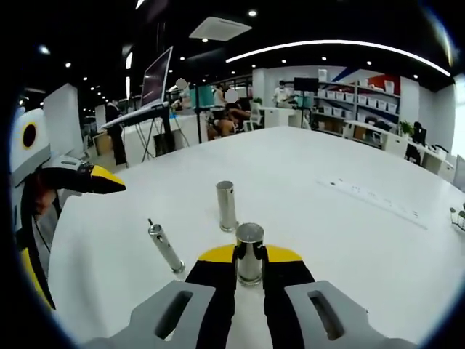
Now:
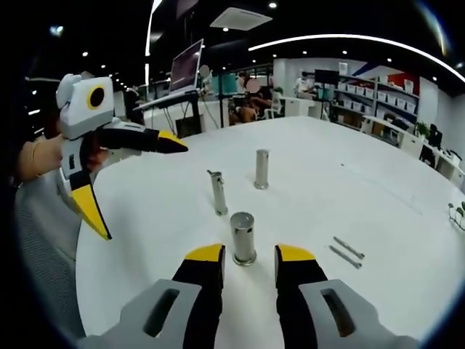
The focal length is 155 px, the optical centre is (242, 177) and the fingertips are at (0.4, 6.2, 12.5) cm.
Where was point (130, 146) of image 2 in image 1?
[69, 187]
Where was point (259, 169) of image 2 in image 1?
[223, 207]
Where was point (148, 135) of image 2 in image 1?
[81, 174]
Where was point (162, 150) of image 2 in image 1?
[99, 191]
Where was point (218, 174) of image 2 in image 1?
[158, 228]
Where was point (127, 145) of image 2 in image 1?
[66, 185]
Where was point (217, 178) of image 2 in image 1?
[157, 235]
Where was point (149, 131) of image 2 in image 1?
[82, 168]
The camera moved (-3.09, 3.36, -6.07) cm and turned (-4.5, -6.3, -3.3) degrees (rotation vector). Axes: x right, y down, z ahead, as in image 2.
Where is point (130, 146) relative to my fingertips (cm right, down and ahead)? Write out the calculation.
Same point in image 1: (69, 187)
Lens distortion: too large to triangulate
Estimated depth ≈ 16.7 cm
Right of the camera ≈ -15.3 cm
Down from the camera ≈ -4.2 cm
Offset = (right, down, depth) - fingertips = (-15.3, -4.2, 16.7) - (0.4, 6.2, 12.5) = (-15.7, -10.4, 4.2) cm
Would the fingertips close on that exact spot? no
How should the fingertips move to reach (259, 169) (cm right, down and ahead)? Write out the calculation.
Same point in image 1: (223, 207)
Lens distortion: small
With the camera's turn undone = (223, 207) rotated by (4.5, 6.3, 3.3) degrees = (239, 194)
Shift in y = 194 - 169 = 25 px
Pixels from centre = 194 - 177 = 17 px
Depth = (focal length · move down - pixels from centre · move ahead) / shift = (155 · 3.36 - 17 · (-6.07)) / 25 = (520.8 - (-103.19)) / 25 = 623.99 / 25 = 25.0 cm
Right of the camera = (x - centre x) · depth / focal length = (259 - 242) · 25.0 / 155 = 2.7 cm
Down from the camera = (y - centre y) · depth / focal length = (169 - 177) · 25.0 / 155 = -1.3 cm
Offset = (right, down, depth) - fingertips = (2.7, -1.3, 25.0) - (0.4, 6.2, 12.5) = (2.3, -7.5, 12.5) cm
Would the fingertips close on that exact spot? no
